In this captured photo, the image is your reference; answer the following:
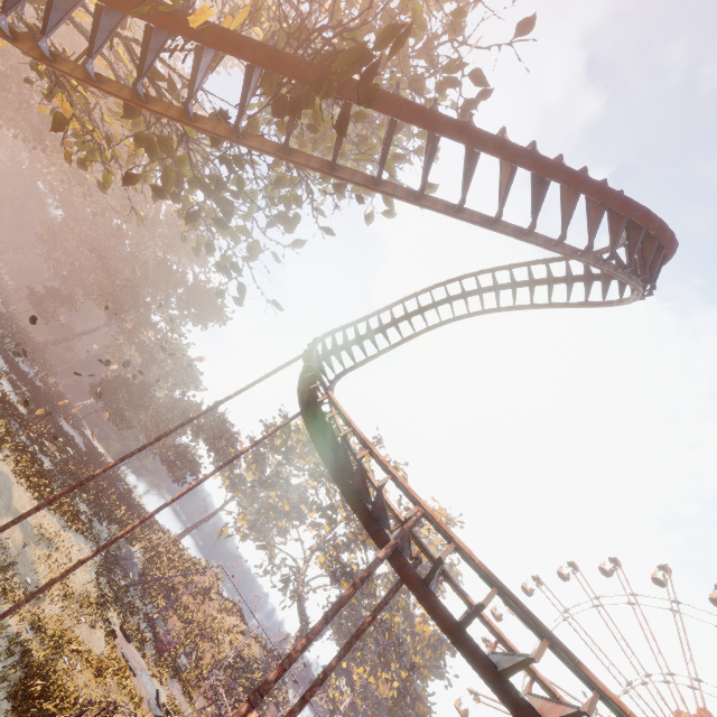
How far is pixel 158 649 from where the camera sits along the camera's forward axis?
2547cm

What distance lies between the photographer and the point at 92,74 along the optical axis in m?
6.51

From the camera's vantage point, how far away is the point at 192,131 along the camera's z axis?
1011 cm

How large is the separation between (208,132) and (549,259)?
14.9 metres

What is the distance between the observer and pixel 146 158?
72250mm

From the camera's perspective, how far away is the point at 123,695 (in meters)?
15.9

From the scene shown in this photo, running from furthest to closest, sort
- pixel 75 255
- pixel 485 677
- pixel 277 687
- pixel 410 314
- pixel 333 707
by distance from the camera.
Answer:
pixel 75 255
pixel 333 707
pixel 277 687
pixel 410 314
pixel 485 677

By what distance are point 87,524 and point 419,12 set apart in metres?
31.4

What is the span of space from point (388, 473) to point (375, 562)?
2006 millimetres

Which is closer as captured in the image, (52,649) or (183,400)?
(52,649)

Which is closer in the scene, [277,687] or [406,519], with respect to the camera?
[406,519]

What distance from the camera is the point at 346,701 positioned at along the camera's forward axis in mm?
59094

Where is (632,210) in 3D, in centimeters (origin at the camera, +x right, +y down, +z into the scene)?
(651, -353, 852)

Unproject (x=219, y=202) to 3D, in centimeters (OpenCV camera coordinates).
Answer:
(-369, -413, 948)

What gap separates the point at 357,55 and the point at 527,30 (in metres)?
6.87

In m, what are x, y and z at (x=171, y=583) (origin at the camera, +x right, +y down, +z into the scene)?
(-19.95, 24.02, 38.34)

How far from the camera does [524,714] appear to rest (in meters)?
6.04

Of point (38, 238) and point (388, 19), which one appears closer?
point (388, 19)

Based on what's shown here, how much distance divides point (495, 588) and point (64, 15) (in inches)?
509

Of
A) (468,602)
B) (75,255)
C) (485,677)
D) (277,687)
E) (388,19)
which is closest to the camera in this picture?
(485,677)

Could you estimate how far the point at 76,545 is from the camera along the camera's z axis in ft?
65.0

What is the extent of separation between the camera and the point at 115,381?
45.4 m

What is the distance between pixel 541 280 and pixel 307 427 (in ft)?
44.7
